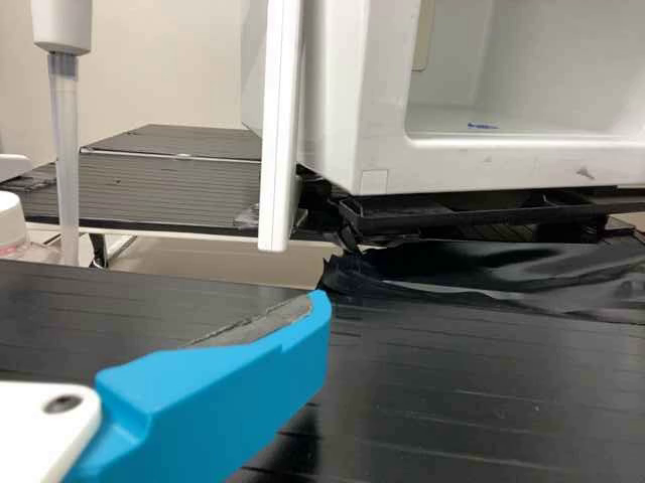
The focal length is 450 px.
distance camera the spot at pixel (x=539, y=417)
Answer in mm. 185 mm
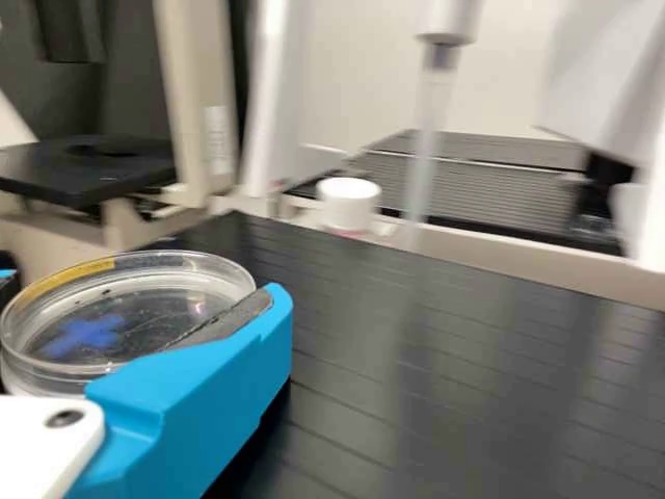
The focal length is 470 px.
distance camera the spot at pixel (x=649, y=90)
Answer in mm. 318 mm
